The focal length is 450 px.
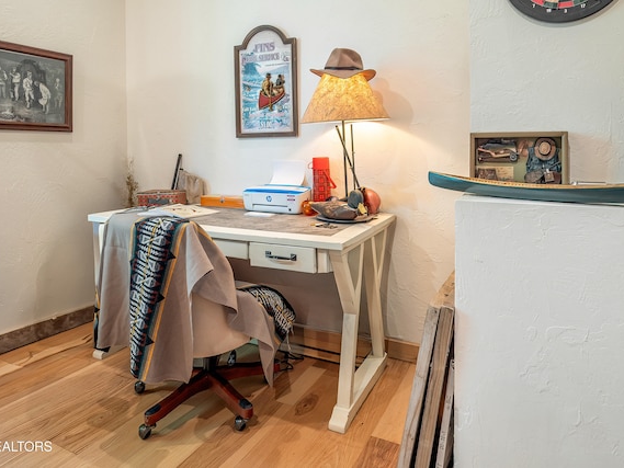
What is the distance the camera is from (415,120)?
84.9 inches

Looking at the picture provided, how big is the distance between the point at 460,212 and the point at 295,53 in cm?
158

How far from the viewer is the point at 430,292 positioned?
7.37ft

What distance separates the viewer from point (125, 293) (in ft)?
5.65

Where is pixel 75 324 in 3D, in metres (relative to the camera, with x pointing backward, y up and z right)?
(-2.72, -0.55, -1.44)

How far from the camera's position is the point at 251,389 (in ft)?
6.76

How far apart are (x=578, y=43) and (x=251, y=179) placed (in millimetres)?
1714

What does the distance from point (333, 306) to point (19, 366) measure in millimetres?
1621

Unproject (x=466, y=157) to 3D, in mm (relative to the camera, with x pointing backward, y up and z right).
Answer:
(-2060, 348, 700)

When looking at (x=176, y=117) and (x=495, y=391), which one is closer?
(x=495, y=391)

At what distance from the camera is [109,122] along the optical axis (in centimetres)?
284

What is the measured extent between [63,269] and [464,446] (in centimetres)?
241

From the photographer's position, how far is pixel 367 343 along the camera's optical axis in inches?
94.4

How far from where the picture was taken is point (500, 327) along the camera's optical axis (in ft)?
3.58

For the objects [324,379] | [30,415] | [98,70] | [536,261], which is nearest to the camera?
[536,261]

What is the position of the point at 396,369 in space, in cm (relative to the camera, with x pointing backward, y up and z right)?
(-224, -67, 42)

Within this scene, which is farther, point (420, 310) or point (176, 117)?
point (176, 117)

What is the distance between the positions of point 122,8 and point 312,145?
5.27ft

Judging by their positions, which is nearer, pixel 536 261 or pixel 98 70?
pixel 536 261

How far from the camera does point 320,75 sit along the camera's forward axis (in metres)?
2.05

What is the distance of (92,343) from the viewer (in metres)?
2.51

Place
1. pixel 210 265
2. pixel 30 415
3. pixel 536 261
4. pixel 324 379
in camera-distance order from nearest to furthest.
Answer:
pixel 536 261 → pixel 210 265 → pixel 30 415 → pixel 324 379

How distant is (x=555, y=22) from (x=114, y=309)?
177cm
